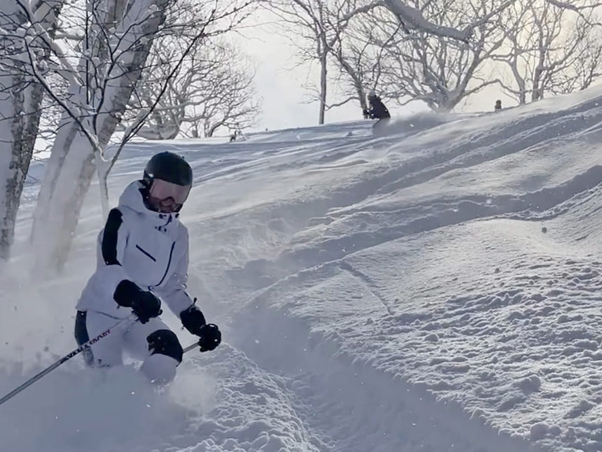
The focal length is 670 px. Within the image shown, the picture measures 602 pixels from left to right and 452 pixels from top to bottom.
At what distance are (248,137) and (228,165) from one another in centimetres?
556

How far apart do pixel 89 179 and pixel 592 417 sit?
199 inches

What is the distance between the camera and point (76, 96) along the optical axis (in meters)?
6.28

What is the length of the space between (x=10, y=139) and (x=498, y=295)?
193 inches

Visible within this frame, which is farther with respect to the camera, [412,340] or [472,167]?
[472,167]

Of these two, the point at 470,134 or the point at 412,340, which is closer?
the point at 412,340

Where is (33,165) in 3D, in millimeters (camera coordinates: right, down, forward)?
(-5924, -1350, 14779)

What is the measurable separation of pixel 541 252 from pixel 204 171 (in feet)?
26.6

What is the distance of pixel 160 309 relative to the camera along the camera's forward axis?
3.48m

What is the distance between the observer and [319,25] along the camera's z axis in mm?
7013

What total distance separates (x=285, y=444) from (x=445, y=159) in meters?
6.08

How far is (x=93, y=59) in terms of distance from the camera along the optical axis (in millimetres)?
6184

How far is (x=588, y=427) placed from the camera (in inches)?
106

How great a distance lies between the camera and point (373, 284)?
5004 millimetres

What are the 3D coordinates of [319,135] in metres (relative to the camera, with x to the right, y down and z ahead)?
(0.43, -2.14, 15.99)

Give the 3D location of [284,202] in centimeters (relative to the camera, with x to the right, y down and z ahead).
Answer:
(-18, -26, 757)

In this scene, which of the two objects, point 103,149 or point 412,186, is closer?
point 103,149

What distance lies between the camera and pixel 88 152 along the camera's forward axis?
6.35 m

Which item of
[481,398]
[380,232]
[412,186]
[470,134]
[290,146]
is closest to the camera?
[481,398]

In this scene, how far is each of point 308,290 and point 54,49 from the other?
318 centimetres

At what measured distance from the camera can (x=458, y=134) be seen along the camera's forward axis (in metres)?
9.85

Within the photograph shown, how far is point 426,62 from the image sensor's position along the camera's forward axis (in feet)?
94.4

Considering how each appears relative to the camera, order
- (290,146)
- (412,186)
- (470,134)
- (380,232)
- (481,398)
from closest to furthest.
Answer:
1. (481,398)
2. (380,232)
3. (412,186)
4. (470,134)
5. (290,146)
